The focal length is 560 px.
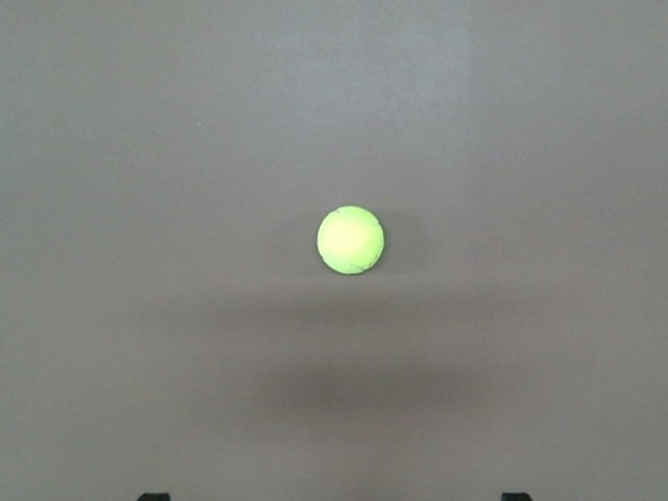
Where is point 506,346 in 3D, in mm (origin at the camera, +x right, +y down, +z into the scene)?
(185, 103, 584)

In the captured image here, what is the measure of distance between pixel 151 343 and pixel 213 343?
0.068 m

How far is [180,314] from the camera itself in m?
0.605

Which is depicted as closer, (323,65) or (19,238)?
(323,65)

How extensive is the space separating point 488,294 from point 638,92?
0.247m

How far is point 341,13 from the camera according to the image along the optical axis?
55.0cm

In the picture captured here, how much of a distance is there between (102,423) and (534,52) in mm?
603

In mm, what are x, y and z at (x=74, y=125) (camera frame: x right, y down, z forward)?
(-259, -123, 586)

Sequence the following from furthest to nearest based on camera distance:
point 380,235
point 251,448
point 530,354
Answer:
point 251,448, point 530,354, point 380,235

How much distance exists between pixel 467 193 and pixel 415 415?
0.810 feet

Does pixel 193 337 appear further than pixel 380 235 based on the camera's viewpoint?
Yes

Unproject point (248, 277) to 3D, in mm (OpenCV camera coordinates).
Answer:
(-89, 29, 595)

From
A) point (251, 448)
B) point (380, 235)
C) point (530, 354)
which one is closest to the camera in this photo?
point (380, 235)

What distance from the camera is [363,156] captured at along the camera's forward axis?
57.0 cm

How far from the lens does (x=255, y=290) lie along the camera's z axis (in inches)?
23.48

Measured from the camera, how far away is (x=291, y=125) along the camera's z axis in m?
0.571

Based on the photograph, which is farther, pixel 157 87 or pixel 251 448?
pixel 251 448

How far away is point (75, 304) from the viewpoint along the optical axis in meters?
0.612

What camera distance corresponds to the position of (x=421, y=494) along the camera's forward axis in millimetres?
613

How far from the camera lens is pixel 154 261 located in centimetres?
59.9

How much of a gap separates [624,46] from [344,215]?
316 mm

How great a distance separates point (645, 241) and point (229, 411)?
0.481 metres

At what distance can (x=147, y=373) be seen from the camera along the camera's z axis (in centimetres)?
61.8
